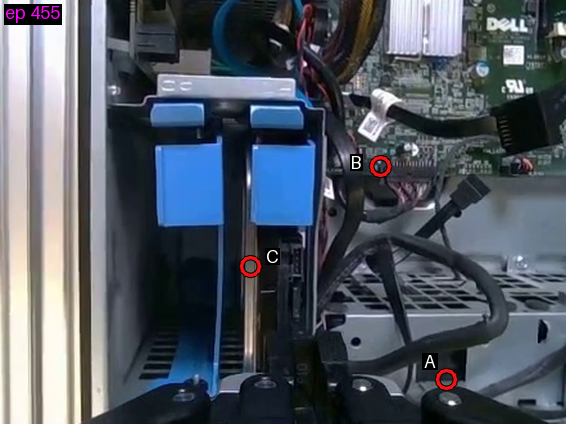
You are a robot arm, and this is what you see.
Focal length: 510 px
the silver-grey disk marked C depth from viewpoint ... 17 cm
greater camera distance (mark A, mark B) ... Mark B
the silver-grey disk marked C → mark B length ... 15 cm
